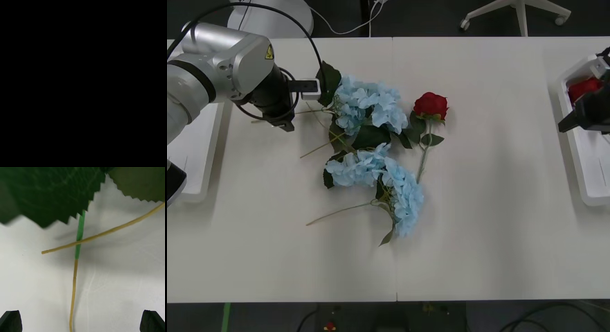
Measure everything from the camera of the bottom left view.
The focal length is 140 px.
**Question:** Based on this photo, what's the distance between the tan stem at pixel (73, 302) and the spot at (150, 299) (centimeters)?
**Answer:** 9.2 cm.

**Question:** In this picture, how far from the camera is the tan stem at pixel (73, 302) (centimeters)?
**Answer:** 17.2 cm.

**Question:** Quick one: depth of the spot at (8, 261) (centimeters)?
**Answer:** 16.5 cm.

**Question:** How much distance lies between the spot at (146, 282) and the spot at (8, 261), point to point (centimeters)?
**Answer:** 16.5 cm.

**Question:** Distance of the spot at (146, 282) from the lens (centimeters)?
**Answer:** 15.0 cm.

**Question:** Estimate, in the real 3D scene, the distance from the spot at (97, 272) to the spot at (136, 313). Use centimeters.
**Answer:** 7.3 cm.

